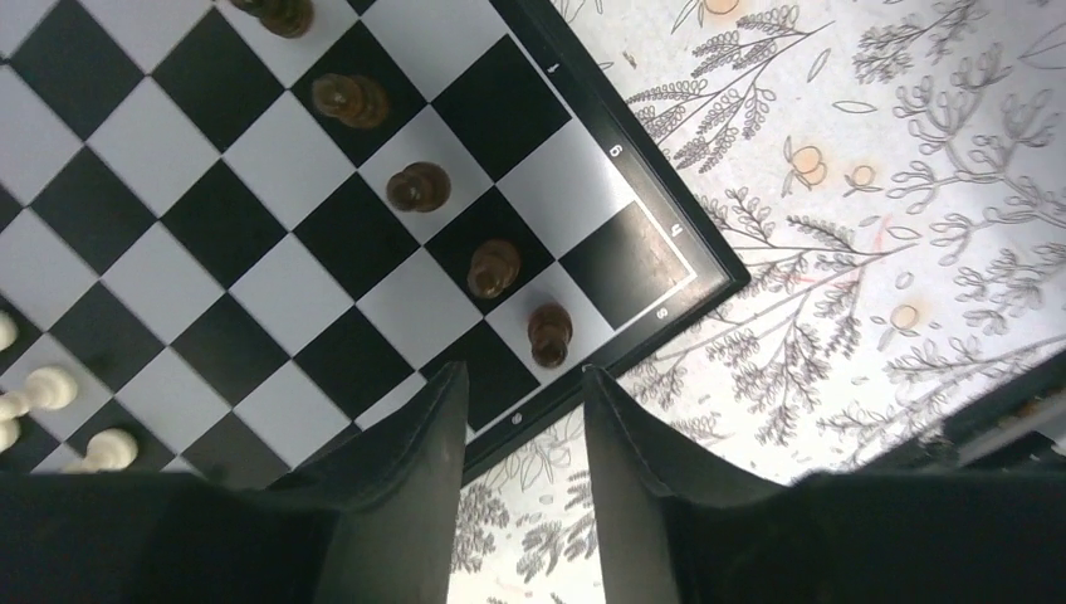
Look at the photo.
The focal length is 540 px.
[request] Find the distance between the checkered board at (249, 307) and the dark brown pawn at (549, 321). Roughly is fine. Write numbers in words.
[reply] Ten centimetres
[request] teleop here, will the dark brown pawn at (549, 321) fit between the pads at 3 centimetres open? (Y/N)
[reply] Y
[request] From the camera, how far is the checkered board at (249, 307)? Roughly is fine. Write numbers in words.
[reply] Nineteen centimetres
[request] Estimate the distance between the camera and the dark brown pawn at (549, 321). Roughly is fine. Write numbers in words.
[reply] Eighteen centimetres
